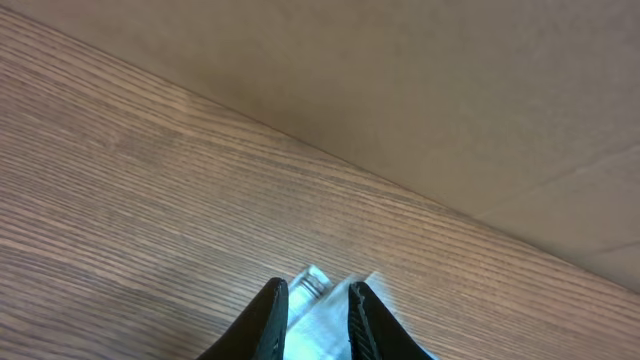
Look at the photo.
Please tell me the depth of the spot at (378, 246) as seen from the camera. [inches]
11.1 inches

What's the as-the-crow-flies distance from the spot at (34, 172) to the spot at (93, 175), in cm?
3.4 centimetres

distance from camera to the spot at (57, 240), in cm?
20.2 centimetres

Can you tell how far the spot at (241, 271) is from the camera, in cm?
23.2 centimetres

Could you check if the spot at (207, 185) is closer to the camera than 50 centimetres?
Yes

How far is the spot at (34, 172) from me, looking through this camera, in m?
0.217 metres

